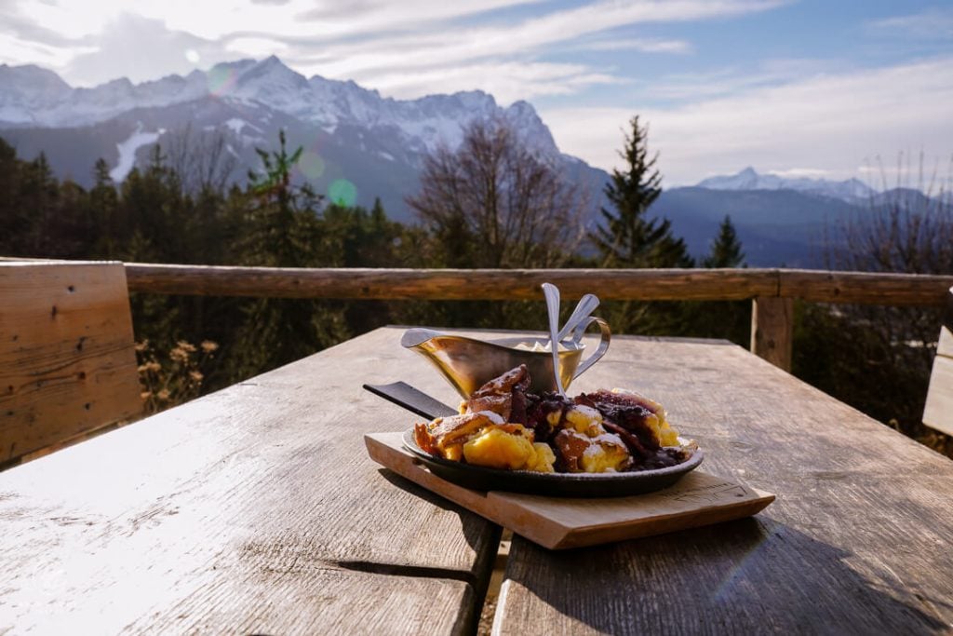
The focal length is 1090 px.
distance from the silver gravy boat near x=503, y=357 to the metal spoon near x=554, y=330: 57 millimeters
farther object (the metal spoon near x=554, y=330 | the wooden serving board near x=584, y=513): the metal spoon
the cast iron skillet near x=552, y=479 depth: 862 millimeters
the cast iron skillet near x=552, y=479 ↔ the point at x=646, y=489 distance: 83 millimeters
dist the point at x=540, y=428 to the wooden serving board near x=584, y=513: 108 millimeters
